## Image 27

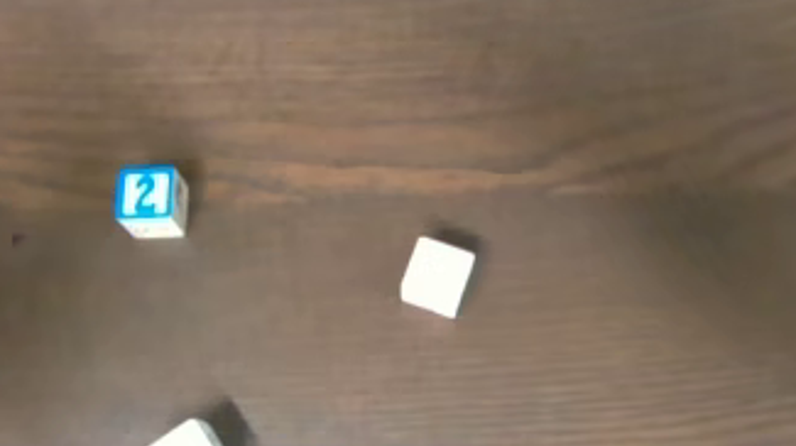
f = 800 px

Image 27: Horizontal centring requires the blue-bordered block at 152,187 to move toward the right.
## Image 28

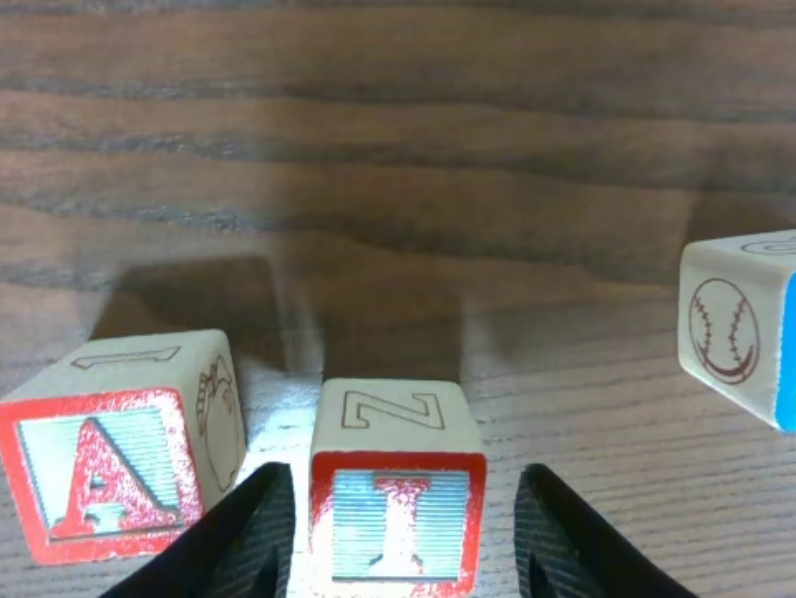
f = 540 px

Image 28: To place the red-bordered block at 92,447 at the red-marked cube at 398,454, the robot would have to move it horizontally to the right in the image.
